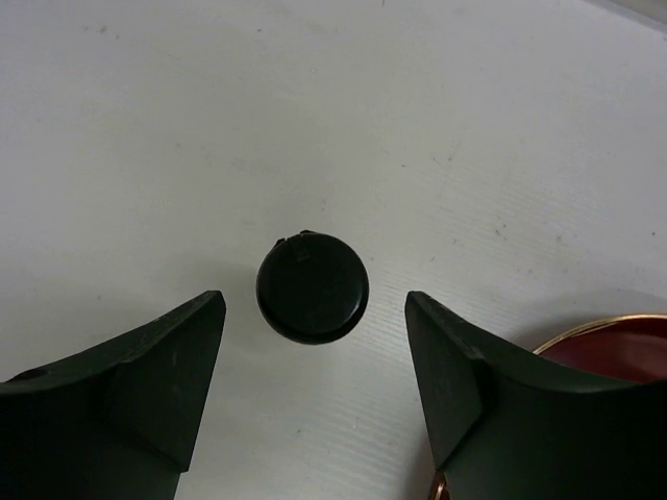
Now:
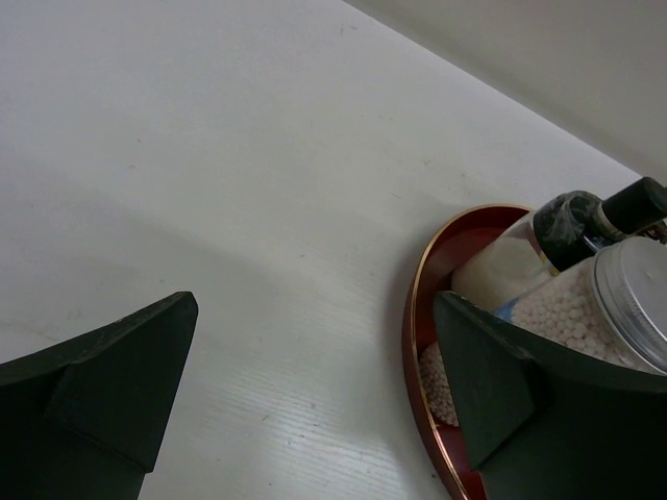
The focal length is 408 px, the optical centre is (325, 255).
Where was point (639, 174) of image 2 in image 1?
out of view
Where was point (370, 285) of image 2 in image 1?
[385, 459]
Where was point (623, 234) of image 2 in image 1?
out of view
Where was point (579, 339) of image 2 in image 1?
out of view
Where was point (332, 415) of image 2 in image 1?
out of view
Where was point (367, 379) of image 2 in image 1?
out of view
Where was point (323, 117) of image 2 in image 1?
[342, 186]
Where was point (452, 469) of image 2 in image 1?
out of view
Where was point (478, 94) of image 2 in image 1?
[621, 52]
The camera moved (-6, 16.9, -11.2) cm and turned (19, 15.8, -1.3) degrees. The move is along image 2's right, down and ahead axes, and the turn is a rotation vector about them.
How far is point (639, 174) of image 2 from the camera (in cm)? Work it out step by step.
Match in image 1: out of view, so can't triangulate
Estimated depth ≈ 57.3 cm
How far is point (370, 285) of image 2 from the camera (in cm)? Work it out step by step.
Match in image 1: (385, 459)
Lens distortion: small
Without the rotation = (385, 459) rotated by (-19, -15.8, 1.3) degrees = (264, 671)
Shift in y = 671 − 285 = 386 px
Pixels from centre = 671 − 255 = 416 px
Depth = (focal length × move down − pixels from centre × move ahead) / shift = (408 × 16.9 − 416 × (-11.2)) / 386 = (6895.2 − (-4659.2)) / 386 = 11554.4 / 386 = 29.9 cm
